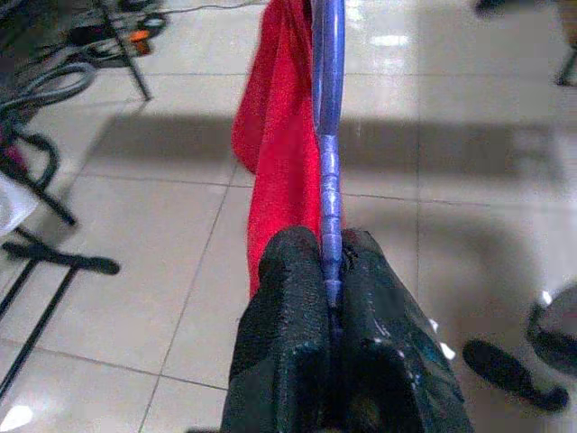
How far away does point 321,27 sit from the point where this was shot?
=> 0.097m
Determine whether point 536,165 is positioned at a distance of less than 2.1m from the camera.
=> yes
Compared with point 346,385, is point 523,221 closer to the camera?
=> no
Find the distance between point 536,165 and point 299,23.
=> 1.066m
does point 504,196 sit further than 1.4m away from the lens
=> no
